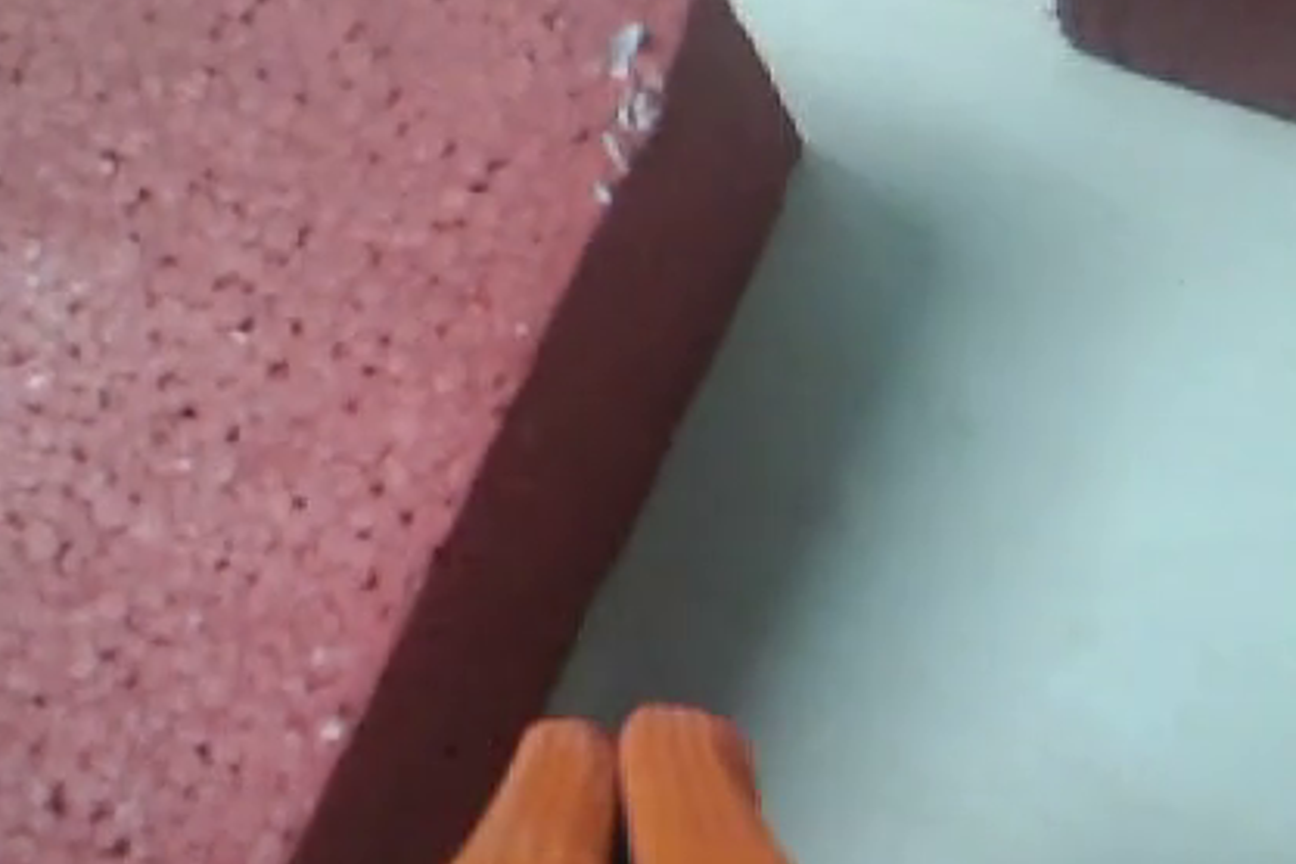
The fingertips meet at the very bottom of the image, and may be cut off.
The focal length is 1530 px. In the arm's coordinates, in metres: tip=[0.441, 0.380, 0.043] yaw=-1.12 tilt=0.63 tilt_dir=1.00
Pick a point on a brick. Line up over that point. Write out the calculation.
Brick: pixel (212, 209)
Where the gripper would land: (792, 792)
Error right in the image ≈ -0.047 m
Error up in the image ≈ 0.057 m
Image right, in the arm's axes = (cos(yaw), sin(yaw)) = (cos(-1.12), sin(-1.12)) = (0.436, -0.900)
Image up, in the arm's axes = (-sin(yaw), cos(yaw)) = (0.900, 0.436)
Move = error right × image right + error up × image up = -0.047 × (0.436, -0.900) + 0.057 × (0.900, 0.436) = (0.031, 0.067) m
New position = tip + move = (0.441, 0.380) + (0.031, 0.067) = (0.472, 0.447) m
Distance to move = √(0.031² + 0.067²) = 0.074 m
Lined up before moving (within 0.02 m)? 0.074 ≥ 0.02, so no
